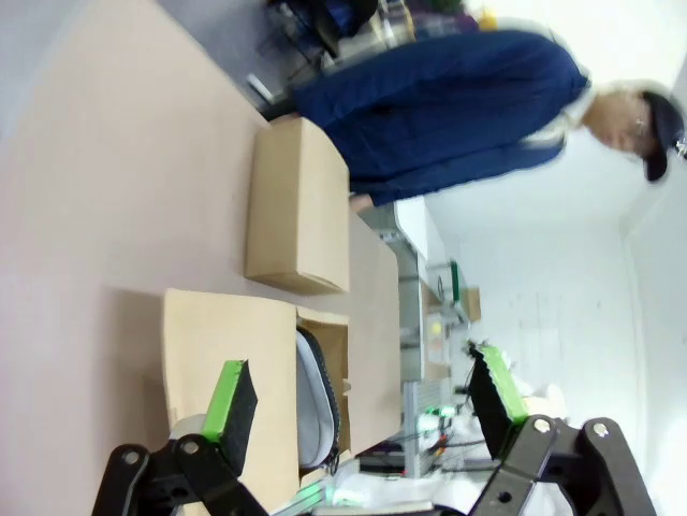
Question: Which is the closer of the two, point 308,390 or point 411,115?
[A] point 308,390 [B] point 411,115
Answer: [A] point 308,390

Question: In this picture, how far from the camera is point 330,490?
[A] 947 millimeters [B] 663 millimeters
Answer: [A] 947 millimeters

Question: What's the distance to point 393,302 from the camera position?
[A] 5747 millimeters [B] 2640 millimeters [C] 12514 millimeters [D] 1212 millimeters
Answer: [D] 1212 millimeters

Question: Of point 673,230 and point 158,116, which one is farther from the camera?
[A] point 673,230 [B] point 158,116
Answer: [A] point 673,230

